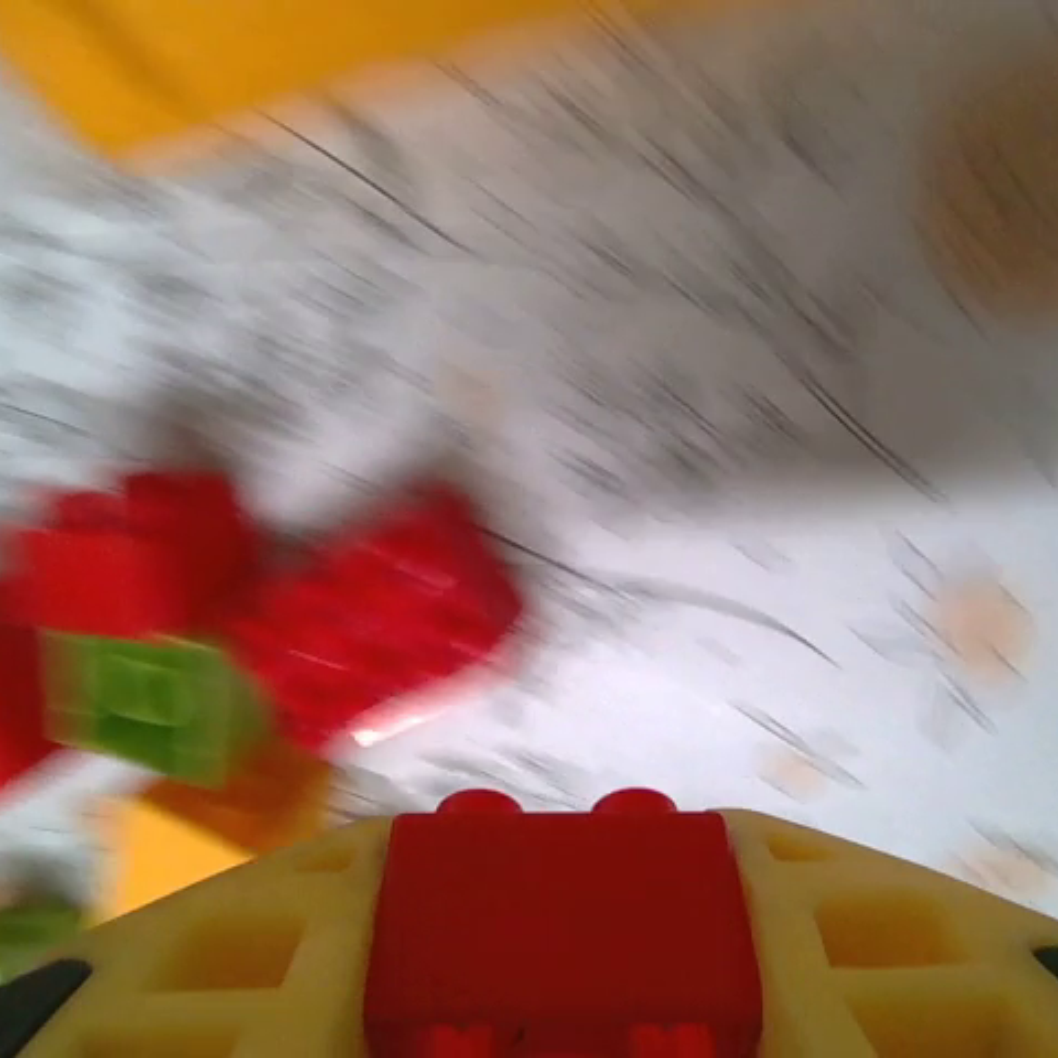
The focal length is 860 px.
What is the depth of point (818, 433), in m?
0.14
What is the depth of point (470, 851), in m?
0.07
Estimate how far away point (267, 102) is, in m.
0.11
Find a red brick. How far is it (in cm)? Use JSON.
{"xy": [563, 926], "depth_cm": 6.6}
